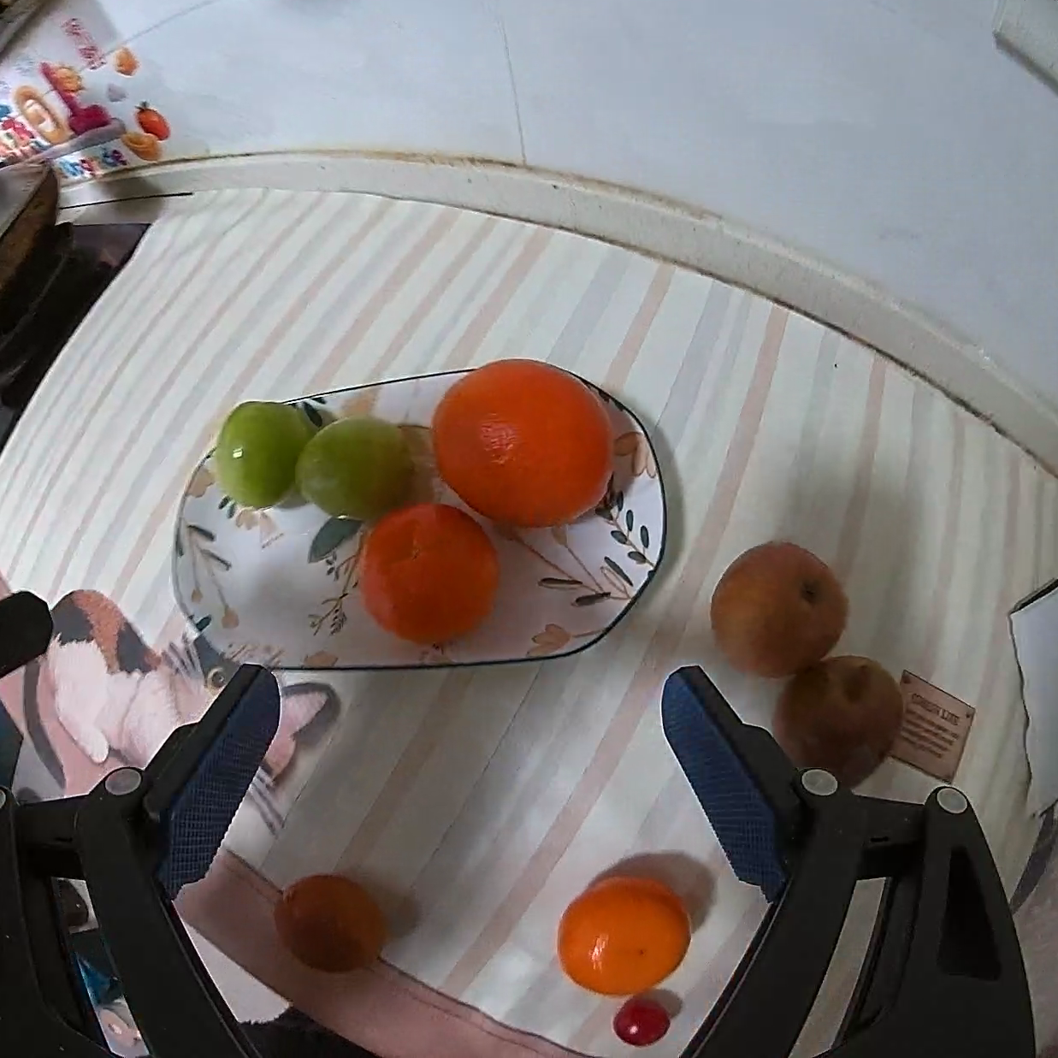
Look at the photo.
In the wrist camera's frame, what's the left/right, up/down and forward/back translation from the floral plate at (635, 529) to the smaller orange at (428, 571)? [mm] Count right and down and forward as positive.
(-101, +18, -27)
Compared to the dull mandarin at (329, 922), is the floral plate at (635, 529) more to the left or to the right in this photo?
right
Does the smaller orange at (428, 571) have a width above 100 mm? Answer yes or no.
no
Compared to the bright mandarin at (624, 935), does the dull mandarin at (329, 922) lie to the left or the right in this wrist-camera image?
left
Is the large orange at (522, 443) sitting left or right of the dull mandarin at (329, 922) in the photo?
right
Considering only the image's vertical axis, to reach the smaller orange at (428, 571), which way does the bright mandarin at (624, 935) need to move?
up
